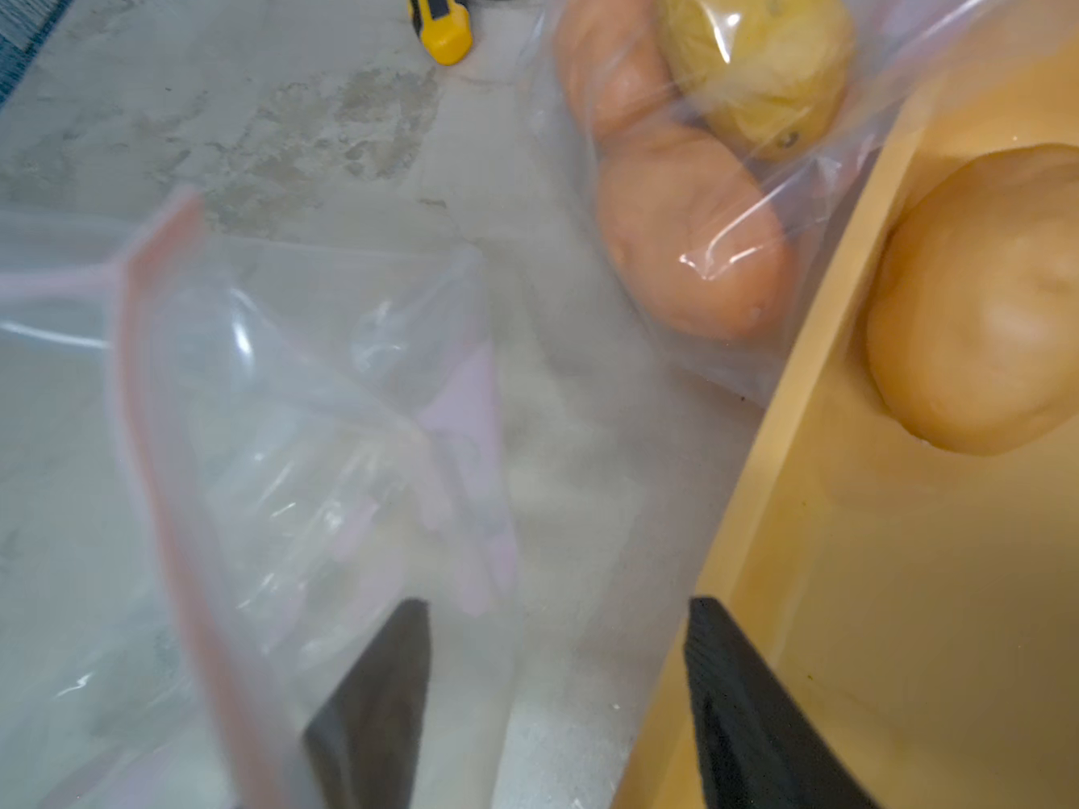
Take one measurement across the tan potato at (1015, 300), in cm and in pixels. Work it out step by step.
Physical size ~ 9.0 cm
Opposite edges: (971, 453), (1060, 145)
Size in the image = sqrt((1060 - 971)**2 + (453 - 145)**2) = 321 px
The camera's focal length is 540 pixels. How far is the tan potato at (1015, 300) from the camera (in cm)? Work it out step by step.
Depth = focal length * physical size / size in the image = 540 * 9.0 / 321 = 15.1 cm
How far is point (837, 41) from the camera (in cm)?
18.0
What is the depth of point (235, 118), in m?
0.373
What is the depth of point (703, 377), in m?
0.219
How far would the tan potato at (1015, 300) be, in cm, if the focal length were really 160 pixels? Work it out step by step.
Depth = focal length * physical size / size in the image = 160 * 9.0 / 321 = 4.5 cm
